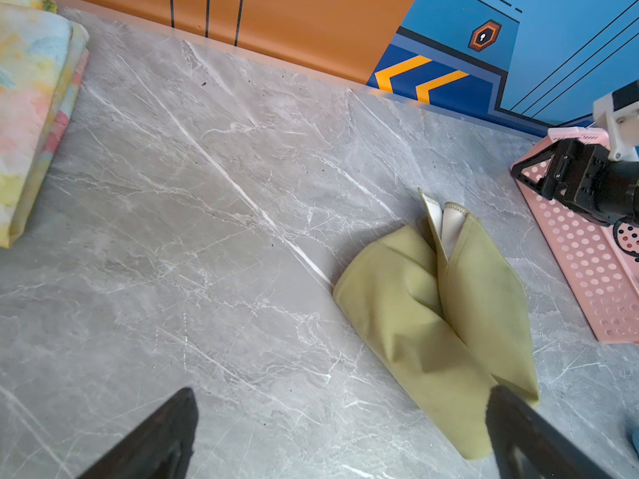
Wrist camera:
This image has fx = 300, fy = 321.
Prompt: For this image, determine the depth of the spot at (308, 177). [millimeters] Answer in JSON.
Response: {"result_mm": 345}

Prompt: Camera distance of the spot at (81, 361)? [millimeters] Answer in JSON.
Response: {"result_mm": 222}

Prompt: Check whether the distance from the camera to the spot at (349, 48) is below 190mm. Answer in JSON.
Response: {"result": false}

